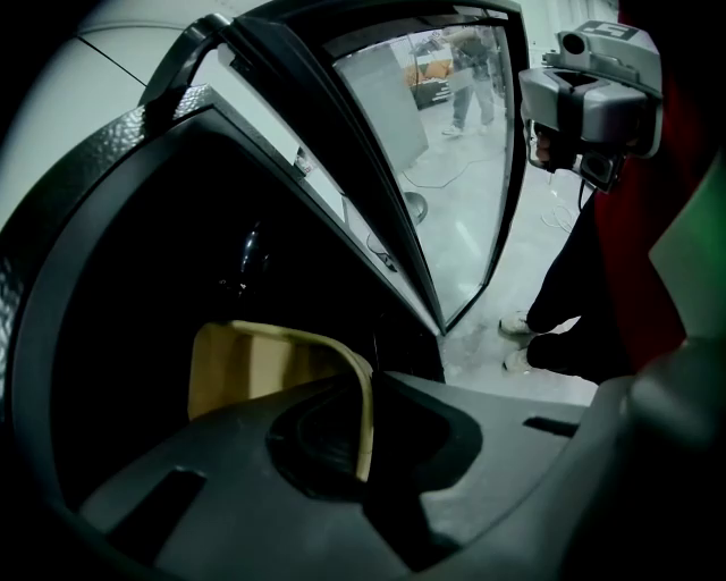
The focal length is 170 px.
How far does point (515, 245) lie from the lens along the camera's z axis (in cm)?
84.3

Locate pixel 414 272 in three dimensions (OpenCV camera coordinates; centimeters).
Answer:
(7.0, -2.4, 23.0)

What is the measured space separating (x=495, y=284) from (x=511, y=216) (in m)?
0.604

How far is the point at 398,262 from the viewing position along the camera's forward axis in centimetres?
20.7

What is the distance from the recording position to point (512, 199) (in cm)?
32.9

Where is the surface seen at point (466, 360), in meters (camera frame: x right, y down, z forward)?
(0.547, 0.377, 0.798)

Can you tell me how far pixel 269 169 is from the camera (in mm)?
93

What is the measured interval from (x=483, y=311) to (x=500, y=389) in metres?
0.430

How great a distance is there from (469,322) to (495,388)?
0.380 meters

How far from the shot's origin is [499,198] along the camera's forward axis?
0.339 metres

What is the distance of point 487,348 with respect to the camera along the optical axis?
2.523 feet

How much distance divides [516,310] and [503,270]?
0.806ft

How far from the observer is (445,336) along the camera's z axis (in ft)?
2.920

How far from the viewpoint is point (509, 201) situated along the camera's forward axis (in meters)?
0.336

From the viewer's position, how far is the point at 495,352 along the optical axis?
2.440 feet

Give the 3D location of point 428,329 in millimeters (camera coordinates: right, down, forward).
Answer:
(294, 183, 748)

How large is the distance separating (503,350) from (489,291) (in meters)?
0.335
